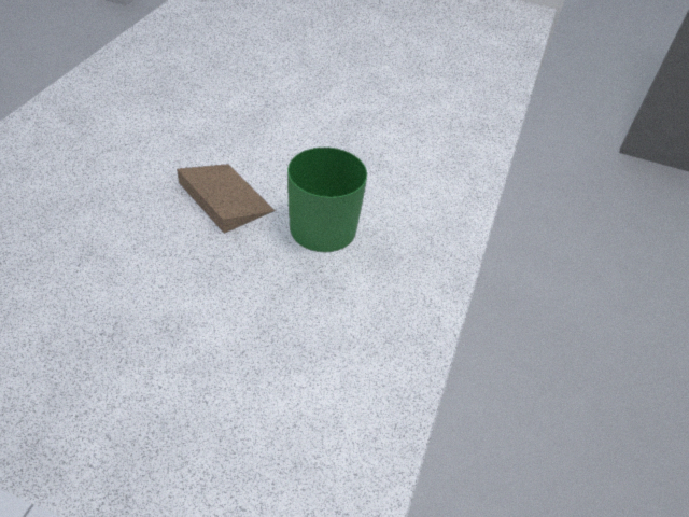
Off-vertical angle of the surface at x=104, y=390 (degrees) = 90
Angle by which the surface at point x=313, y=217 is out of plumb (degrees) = 2
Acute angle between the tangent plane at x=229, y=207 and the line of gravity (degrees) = 72
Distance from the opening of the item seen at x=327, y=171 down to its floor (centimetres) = 9
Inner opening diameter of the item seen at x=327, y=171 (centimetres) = 10
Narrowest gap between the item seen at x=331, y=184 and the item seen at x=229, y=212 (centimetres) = 3
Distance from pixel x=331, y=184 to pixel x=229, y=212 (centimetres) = 14
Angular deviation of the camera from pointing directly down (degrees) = 44
